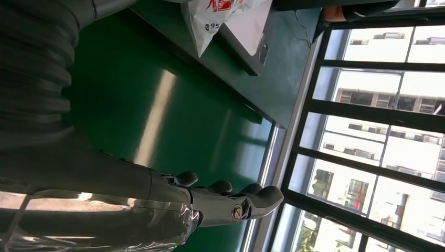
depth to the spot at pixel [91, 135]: 291mm
